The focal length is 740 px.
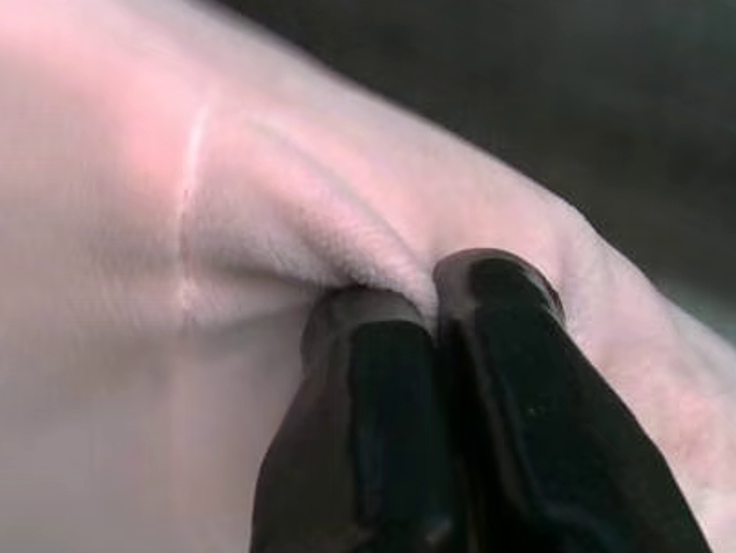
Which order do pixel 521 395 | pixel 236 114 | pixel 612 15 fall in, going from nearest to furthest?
1. pixel 521 395
2. pixel 236 114
3. pixel 612 15

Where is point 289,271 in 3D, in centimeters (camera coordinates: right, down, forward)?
(-0.9, -0.1, 8.5)

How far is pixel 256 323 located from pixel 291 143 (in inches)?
0.88

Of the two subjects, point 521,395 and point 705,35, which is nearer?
point 521,395

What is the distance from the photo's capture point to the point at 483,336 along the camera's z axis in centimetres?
7.4

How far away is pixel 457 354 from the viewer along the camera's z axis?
7.4 cm

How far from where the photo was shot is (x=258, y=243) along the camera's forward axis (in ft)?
0.277

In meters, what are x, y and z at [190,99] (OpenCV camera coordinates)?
(-0.022, -0.022, 0.089)

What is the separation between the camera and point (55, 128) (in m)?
0.088

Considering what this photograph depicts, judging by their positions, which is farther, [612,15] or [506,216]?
[612,15]

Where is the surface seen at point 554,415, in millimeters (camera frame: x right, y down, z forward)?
(16, 12, 64)

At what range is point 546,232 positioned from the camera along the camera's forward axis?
10.9cm

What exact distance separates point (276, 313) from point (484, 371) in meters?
0.030

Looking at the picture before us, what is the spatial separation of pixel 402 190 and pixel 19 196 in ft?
0.157

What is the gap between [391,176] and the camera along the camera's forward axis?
93 millimetres

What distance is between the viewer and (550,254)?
10.8 centimetres

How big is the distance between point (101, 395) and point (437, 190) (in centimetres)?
5.4

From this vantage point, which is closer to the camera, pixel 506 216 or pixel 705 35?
pixel 506 216

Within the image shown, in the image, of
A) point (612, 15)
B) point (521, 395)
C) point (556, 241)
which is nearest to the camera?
point (521, 395)

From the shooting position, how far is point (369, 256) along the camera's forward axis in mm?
83

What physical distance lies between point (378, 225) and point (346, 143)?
0.013 meters

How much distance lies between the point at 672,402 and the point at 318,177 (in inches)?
2.72

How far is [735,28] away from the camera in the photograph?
389 millimetres
